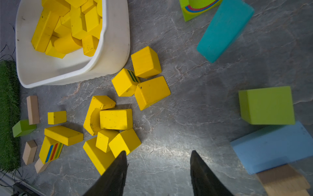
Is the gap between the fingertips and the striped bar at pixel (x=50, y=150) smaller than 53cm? yes
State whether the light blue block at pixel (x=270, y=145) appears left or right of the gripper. Hmm, right.
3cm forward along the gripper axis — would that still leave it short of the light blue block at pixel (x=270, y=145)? no
